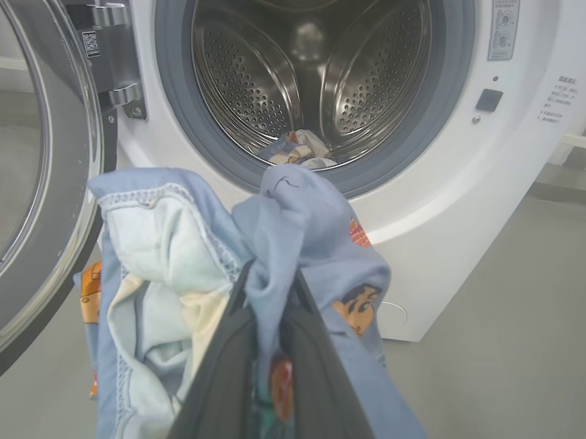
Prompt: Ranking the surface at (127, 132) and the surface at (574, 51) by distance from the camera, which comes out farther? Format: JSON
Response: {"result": "surface at (127, 132)"}

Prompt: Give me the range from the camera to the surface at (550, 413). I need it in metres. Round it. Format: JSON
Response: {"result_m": 0.50}

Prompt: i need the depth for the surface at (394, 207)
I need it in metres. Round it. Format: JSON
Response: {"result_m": 0.40}

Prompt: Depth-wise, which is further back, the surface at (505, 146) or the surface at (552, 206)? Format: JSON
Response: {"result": "surface at (552, 206)"}

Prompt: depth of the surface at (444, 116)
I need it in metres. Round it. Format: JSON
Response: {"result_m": 0.33}

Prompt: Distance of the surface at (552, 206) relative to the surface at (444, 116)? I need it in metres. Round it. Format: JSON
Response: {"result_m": 1.16}

